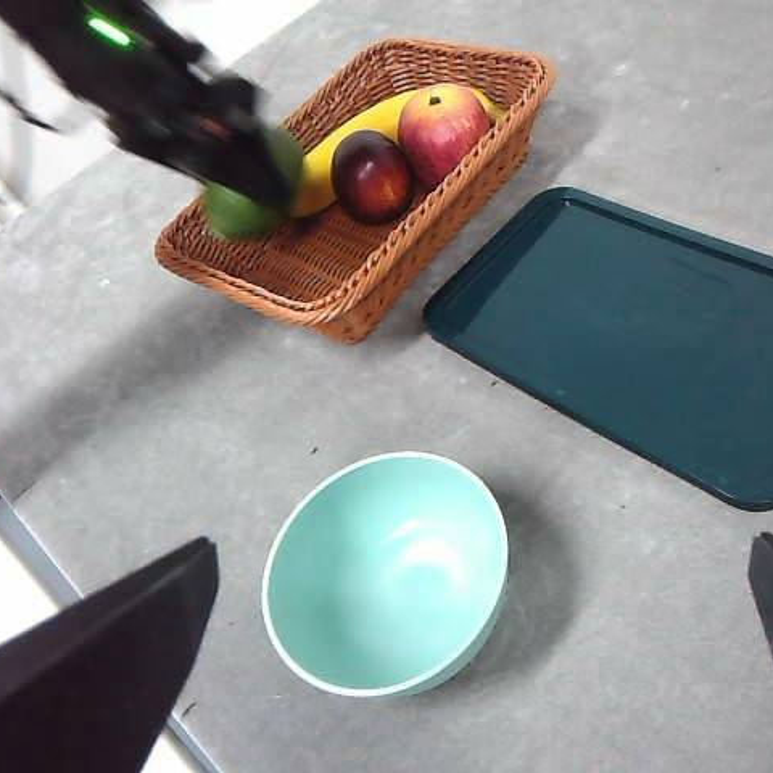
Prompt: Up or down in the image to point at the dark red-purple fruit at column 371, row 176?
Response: up

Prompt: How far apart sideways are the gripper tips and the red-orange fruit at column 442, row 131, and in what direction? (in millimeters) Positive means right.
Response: -29

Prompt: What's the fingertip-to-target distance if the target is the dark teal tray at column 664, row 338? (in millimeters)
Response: 347

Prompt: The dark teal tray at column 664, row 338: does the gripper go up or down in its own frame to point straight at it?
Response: down

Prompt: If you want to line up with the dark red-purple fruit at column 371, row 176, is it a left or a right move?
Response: left

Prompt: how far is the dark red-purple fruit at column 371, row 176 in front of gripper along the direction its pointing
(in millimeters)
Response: 439

